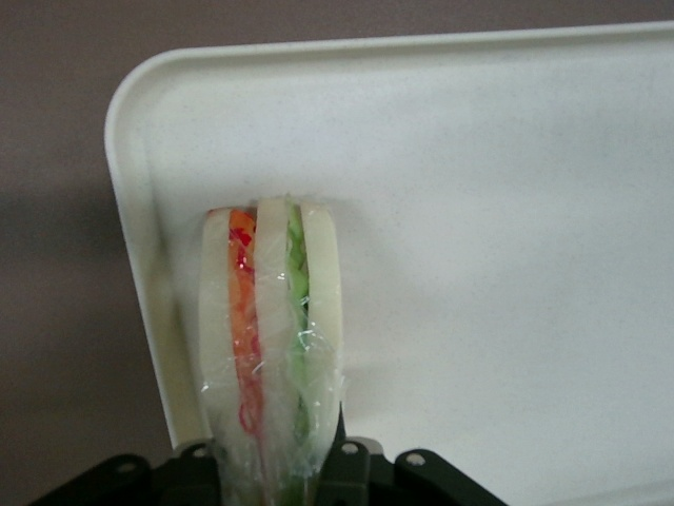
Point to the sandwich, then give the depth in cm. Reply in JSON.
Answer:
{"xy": [272, 336], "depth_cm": 11.8}

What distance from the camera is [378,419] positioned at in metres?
0.208

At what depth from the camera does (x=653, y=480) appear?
0.808ft

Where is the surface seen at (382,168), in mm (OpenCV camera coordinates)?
(19, -40, 180)

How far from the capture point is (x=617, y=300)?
215 millimetres

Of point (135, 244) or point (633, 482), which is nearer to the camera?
point (135, 244)

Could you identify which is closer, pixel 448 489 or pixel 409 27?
pixel 448 489

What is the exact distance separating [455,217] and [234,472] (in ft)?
0.455

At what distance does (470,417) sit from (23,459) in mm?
216

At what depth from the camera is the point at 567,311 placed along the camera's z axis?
21.1cm

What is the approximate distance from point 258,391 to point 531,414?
0.174 meters

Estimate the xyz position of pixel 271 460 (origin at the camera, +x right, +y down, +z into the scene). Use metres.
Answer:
(-0.018, 0.052, 0.105)

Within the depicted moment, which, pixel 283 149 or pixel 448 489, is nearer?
pixel 448 489

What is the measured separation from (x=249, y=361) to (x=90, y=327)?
104 mm

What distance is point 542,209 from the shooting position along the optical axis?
0.196 m

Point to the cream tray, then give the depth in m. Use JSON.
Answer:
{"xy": [475, 211], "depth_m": 0.191}

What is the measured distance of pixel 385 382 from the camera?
203 millimetres

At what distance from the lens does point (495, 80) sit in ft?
0.587

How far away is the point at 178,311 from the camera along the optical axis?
18.1 centimetres
